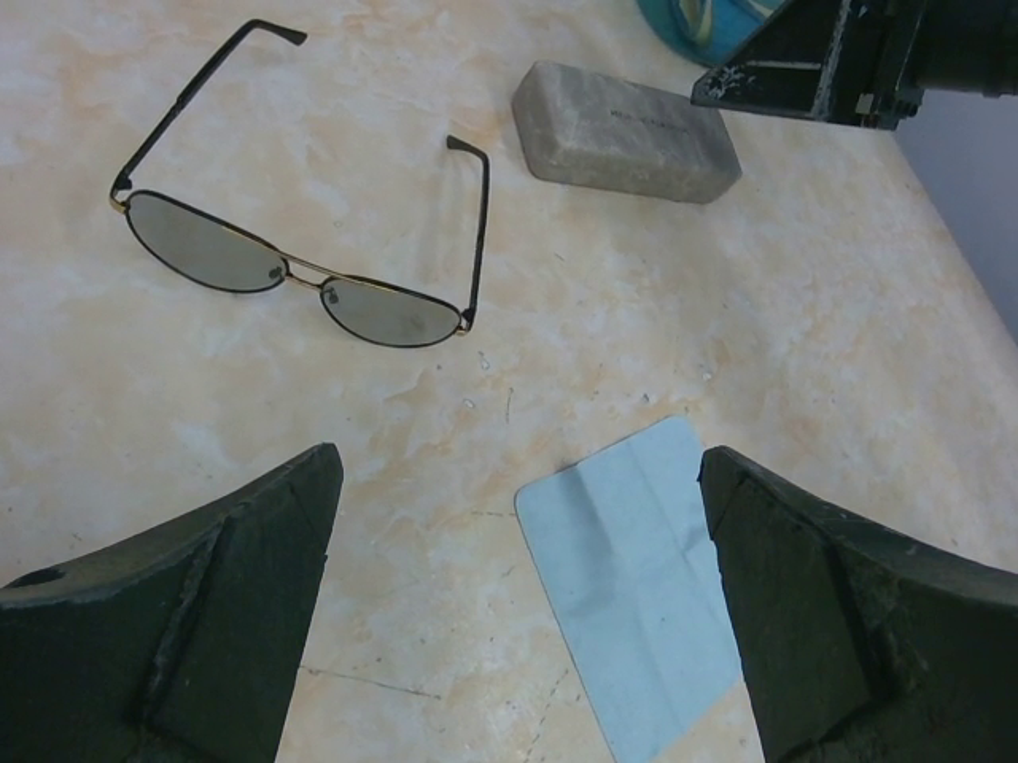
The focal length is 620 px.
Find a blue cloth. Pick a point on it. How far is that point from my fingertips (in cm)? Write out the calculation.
Where the fingertips would meet: pixel (520, 462), depth ≈ 14.9 cm
Blue cloth: pixel (621, 544), depth ≈ 31.3 cm
Ahead = object depth - fingertip depth = 31.3 - 14.9 = 16.4 cm
Right of the fingertips ≈ 5.2 cm
Down from the fingertips ≈ 6.3 cm
Straight-line distance = √(ahead² + right² + down²) = √(16.4² + 5.2² + 6.3²) = 18.3 cm
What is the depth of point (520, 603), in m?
0.278
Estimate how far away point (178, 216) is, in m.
0.220
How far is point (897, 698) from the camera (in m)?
0.072
